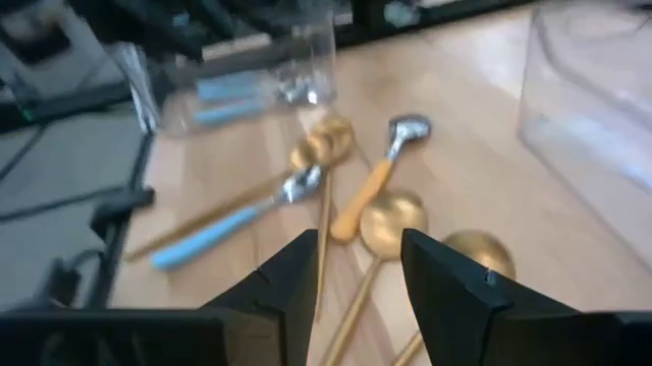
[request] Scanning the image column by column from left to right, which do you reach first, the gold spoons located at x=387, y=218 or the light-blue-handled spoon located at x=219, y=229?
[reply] the light-blue-handled spoon
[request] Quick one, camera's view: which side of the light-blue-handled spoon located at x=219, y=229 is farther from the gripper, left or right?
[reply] left
